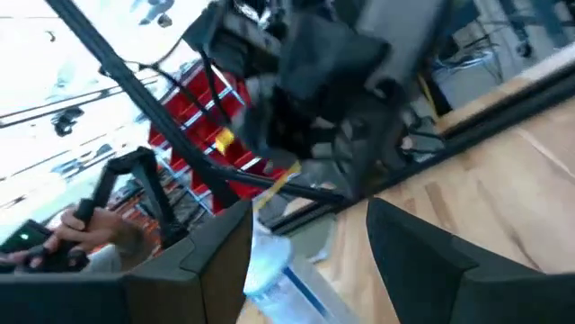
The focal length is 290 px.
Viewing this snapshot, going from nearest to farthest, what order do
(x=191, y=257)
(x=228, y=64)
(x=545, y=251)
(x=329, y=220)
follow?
(x=191, y=257)
(x=228, y=64)
(x=545, y=251)
(x=329, y=220)

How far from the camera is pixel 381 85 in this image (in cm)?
20.6

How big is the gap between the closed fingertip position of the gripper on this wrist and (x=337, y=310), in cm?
20.4

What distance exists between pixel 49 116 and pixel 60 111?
0.419 ft

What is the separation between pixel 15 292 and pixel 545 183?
0.478 meters

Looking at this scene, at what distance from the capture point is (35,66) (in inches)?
125.18

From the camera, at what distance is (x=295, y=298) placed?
250mm

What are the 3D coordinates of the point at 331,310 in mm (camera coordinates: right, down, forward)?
(42, 136, 265)

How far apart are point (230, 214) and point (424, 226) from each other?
2.20 inches

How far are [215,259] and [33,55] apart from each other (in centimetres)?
426.7

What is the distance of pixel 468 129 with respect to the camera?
54.5 cm

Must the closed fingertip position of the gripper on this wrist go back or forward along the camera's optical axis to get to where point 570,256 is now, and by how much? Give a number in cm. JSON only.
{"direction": "forward", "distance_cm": 16.2}

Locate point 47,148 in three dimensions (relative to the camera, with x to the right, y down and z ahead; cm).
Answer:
(-293.7, -16.6, 353.4)

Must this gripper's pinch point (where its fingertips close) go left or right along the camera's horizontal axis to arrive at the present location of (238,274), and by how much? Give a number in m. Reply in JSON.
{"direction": "left", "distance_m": 0.024}

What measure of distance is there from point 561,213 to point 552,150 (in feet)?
0.415

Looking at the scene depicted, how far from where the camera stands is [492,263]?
63 millimetres

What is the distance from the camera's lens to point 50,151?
11.651ft

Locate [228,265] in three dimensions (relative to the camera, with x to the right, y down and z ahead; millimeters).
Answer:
(-14, 26, 72)

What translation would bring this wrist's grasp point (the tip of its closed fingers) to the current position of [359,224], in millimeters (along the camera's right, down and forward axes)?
(130, 101, 446)

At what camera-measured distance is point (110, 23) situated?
126.33 inches

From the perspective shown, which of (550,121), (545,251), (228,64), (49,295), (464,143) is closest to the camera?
(49,295)

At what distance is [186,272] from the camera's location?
0.181 ft

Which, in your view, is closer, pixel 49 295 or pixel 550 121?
pixel 49 295

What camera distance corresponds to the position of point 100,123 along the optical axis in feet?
12.479

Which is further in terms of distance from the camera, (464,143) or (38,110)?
(38,110)

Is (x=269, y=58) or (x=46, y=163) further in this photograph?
(x=46, y=163)

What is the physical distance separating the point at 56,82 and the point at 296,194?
4.043 metres
